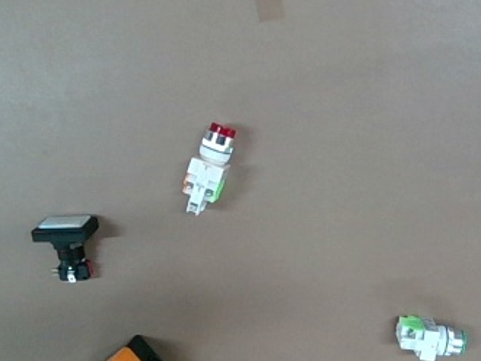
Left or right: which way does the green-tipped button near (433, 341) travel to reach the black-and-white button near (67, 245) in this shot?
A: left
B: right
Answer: A
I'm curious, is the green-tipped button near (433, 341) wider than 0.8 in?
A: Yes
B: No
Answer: A
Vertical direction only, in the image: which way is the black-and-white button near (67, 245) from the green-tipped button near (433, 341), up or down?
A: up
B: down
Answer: A
